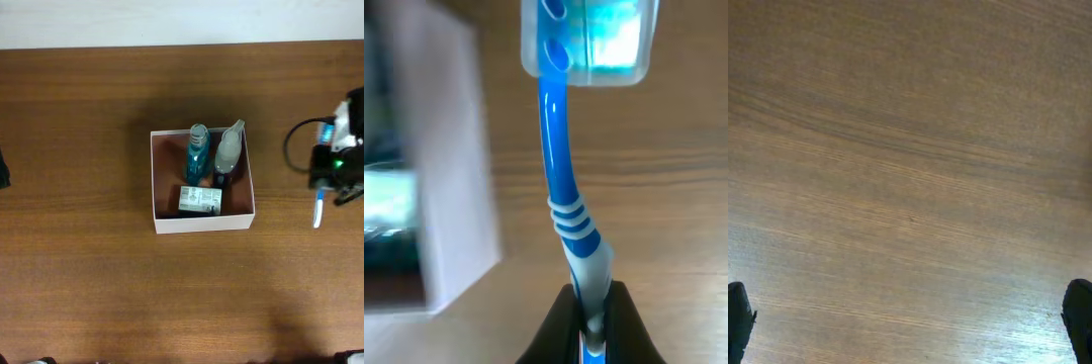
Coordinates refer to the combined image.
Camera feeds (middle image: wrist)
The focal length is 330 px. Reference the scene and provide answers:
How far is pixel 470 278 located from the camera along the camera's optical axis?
234 mm

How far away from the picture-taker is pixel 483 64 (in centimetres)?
26.9

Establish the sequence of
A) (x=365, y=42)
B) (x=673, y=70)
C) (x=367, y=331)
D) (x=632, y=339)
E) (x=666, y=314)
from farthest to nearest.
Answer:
1. (x=367, y=331)
2. (x=666, y=314)
3. (x=673, y=70)
4. (x=365, y=42)
5. (x=632, y=339)

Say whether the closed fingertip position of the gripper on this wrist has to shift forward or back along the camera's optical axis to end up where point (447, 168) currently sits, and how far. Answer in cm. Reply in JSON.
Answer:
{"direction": "forward", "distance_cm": 12.1}

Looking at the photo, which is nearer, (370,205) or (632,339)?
(632,339)

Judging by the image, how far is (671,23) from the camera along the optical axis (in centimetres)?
22.7

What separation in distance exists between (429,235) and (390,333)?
193 millimetres

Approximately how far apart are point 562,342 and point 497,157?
8.74 inches

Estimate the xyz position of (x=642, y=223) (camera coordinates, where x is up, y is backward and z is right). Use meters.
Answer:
(-0.033, -0.250, 0.076)

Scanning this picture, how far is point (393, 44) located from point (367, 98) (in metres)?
0.03

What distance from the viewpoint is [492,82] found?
0.27 meters

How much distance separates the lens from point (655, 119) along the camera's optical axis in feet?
0.78

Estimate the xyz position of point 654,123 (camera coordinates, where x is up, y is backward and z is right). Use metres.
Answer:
(0.044, -0.239, 0.082)

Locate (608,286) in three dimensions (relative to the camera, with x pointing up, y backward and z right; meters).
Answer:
(-0.028, -0.085, 0.017)

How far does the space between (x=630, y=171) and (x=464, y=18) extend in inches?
7.03

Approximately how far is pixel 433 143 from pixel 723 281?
23.0cm

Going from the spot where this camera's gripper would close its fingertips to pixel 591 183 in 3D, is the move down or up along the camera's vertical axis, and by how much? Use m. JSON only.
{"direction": "up", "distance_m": 0.033}

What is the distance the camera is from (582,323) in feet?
0.28

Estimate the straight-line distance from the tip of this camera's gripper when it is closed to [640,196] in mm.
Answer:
168

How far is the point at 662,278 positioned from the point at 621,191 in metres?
0.08

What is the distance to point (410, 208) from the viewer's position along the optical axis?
27.1cm

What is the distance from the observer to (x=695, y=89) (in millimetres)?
228

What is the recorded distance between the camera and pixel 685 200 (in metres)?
0.24

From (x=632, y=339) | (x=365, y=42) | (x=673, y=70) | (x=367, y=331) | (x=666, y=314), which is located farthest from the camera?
(x=367, y=331)

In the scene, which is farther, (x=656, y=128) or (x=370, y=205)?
(x=370, y=205)

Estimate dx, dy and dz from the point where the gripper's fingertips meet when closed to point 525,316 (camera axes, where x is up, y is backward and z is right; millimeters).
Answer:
(-82, -193, -28)

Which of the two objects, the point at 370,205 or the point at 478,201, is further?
the point at 370,205
